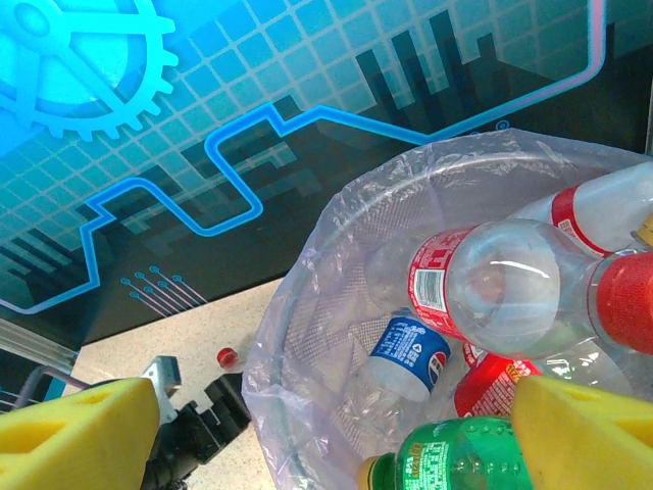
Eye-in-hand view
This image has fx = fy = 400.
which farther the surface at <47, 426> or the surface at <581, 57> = surface at <581, 57>
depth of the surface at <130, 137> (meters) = 0.52
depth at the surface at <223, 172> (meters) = 0.56
